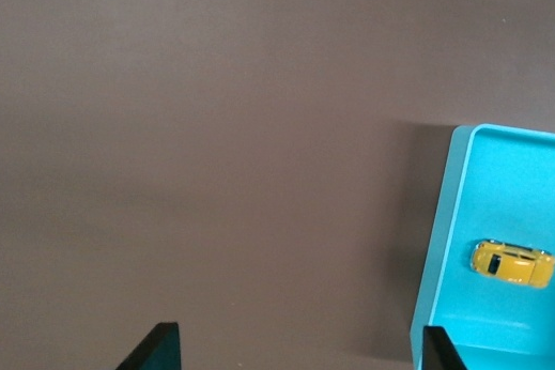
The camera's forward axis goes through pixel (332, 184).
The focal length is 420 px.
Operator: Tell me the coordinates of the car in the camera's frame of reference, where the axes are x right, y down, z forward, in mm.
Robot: (225, 98, 513)
